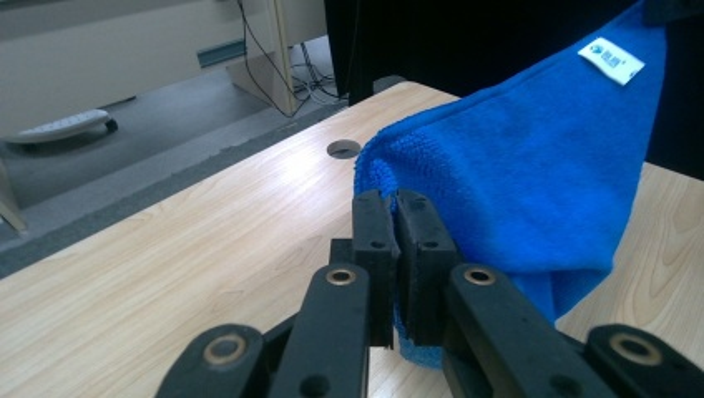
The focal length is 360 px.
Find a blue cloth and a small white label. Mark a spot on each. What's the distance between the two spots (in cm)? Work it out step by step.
Blue cloth: at (522, 156), depth ~ 17.2 cm
Small white label: at (620, 65), depth ~ 22.2 cm
Gap in the image plane ~ 10.6 cm
Depth gap = 22.2 - 17.2 = 5.0 cm
Straight-line distance = sqrt(gap in the image plane**2 + depth gap**2) = sqrt(10.6**2 + 5.0**2) = 11.7 cm
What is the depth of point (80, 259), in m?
0.376
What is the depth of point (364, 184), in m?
0.138
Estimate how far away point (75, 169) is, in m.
1.487
